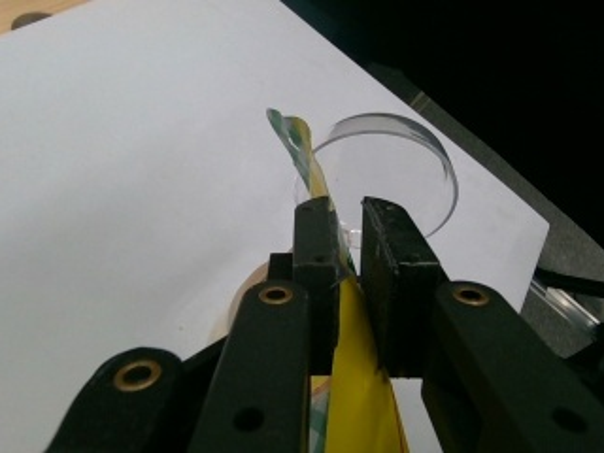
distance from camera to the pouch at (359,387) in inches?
approximately 3.3 inches
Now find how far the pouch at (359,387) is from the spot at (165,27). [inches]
approximately 16.4 inches
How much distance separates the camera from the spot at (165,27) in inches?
approximately 15.8 inches
